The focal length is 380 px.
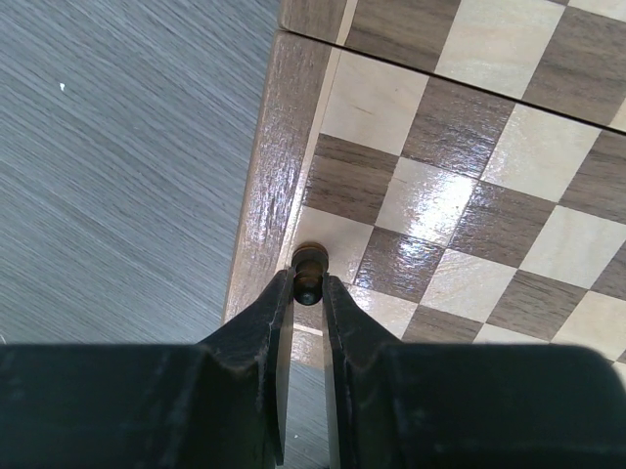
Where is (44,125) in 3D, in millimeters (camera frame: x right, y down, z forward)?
(-127, -51, 179)

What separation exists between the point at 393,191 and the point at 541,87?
59 millimetres

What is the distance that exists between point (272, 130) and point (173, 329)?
14.3 cm

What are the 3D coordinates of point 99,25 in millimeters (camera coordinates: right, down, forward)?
(-89, -86, 157)

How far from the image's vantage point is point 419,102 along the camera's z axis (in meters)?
0.131

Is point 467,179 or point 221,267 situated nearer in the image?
point 467,179

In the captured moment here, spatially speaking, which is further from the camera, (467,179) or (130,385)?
(467,179)

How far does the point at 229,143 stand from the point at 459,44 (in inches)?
3.95

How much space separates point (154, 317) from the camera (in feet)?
0.730

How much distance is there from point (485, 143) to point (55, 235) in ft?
0.708

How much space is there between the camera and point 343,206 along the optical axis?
15.1cm

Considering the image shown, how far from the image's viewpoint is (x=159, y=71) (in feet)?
0.530

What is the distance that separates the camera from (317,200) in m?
0.151

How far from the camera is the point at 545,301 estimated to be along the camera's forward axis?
0.159 metres

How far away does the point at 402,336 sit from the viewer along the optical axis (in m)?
0.176

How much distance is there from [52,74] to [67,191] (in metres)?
0.056

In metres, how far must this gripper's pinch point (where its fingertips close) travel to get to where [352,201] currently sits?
0.035

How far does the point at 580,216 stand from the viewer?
0.464ft

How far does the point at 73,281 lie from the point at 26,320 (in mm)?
53

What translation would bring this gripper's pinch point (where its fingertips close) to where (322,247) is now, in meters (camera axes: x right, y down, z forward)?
(0.006, -0.012, 0.011)

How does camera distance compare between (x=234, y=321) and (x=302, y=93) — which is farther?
(x=302, y=93)

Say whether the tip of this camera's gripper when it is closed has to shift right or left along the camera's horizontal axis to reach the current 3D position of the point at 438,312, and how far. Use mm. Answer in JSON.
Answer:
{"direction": "right", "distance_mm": 57}

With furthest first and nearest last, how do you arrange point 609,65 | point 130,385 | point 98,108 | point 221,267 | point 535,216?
point 221,267, point 98,108, point 535,216, point 609,65, point 130,385

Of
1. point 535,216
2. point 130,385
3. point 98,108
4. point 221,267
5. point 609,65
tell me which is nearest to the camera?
point 130,385

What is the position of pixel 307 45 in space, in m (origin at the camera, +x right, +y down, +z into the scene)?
(-0.002, -0.063, 0.128)

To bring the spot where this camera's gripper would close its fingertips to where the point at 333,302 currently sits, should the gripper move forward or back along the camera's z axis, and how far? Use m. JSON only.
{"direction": "back", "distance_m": 0.042}

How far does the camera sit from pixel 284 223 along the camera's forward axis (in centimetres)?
15.8
